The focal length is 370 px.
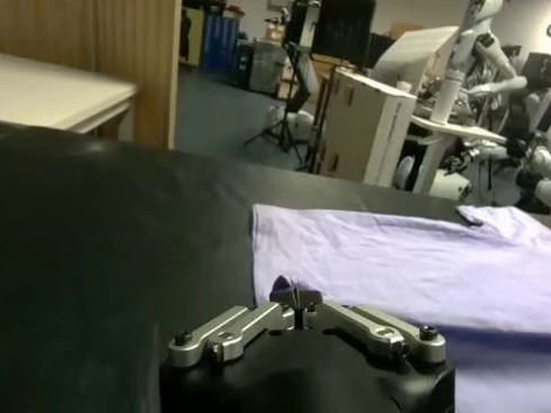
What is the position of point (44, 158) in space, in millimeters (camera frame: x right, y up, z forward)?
(-295, 61, 472)

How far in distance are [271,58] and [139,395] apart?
6.167 metres

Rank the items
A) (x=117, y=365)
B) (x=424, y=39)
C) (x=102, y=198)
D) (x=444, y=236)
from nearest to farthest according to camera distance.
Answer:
(x=117, y=365) → (x=102, y=198) → (x=444, y=236) → (x=424, y=39)

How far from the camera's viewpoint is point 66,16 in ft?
3.979

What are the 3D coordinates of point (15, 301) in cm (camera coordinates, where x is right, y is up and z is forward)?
(-18.4, -6.7, 26.0)

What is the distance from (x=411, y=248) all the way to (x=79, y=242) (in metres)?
0.358

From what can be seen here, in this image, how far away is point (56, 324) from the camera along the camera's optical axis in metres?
0.248

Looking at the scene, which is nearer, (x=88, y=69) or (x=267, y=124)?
(x=88, y=69)

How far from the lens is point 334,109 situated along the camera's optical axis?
5.908ft

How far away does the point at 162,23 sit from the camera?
3.152 feet

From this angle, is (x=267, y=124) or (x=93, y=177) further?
(x=267, y=124)

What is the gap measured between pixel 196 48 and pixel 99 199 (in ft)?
23.944

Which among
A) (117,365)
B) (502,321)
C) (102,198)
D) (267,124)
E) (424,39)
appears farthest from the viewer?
(267,124)

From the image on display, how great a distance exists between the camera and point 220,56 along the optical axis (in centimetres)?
687.4

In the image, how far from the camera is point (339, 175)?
164.4 cm

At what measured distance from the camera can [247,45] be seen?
6.365 metres

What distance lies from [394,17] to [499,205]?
183.96 inches

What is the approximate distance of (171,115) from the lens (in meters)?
1.039

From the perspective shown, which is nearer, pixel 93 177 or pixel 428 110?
pixel 93 177

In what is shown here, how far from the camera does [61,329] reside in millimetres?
246

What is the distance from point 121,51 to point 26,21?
0.350m

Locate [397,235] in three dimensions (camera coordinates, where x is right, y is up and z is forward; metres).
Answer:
(0.155, -0.036, 0.463)

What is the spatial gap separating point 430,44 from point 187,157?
2255 millimetres
